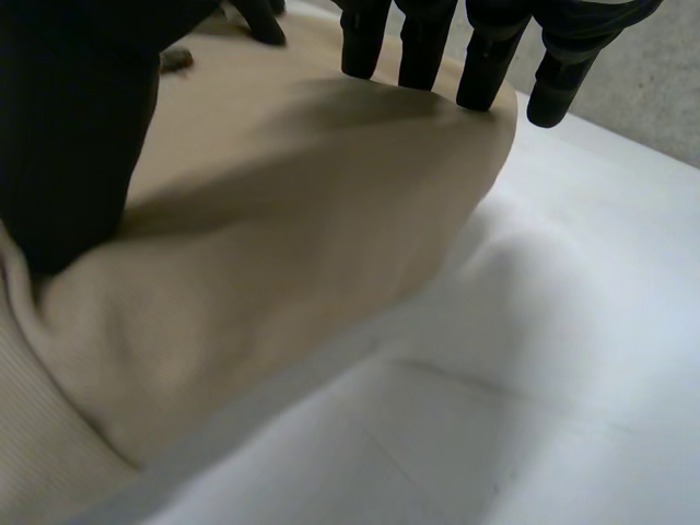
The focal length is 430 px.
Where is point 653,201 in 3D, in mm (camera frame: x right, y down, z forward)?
(232, -43, 322)

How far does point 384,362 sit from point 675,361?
121 mm

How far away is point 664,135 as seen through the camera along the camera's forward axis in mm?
487

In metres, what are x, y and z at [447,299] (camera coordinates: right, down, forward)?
(0.038, 0.015, 0.163)

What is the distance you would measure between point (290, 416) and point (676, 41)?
1.896ft

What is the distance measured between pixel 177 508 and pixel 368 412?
1.98 inches

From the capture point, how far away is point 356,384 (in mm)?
122

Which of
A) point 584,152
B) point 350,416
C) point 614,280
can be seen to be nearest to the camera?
point 350,416

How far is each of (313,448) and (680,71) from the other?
57.4cm

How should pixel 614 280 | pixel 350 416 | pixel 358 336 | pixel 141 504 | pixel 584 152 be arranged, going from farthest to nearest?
pixel 584 152 > pixel 614 280 > pixel 358 336 > pixel 350 416 > pixel 141 504

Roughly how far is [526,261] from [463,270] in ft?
0.13

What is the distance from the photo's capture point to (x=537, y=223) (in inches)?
9.29

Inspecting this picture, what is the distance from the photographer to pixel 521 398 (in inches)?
5.19

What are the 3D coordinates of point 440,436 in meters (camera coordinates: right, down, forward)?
(0.025, 0.048, 0.115)

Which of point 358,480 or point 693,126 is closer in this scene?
point 358,480

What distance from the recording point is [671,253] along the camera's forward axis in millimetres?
248

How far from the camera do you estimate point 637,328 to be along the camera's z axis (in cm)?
17.7

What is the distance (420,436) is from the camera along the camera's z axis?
113mm

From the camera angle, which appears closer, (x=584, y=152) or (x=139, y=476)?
(x=139, y=476)

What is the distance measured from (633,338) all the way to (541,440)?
0.08 metres

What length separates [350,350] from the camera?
132 millimetres

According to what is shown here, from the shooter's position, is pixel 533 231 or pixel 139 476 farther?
pixel 533 231

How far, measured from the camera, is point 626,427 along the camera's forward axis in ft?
0.43
